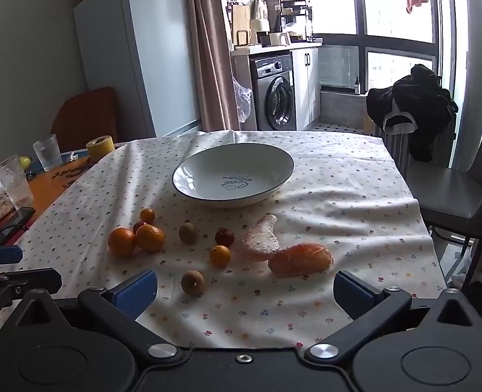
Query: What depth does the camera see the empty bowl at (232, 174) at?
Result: Depth: 51.7 cm.
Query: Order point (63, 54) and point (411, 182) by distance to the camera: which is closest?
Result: It looks like point (411, 182) is nearer.
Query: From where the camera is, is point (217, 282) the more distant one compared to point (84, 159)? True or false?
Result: False.
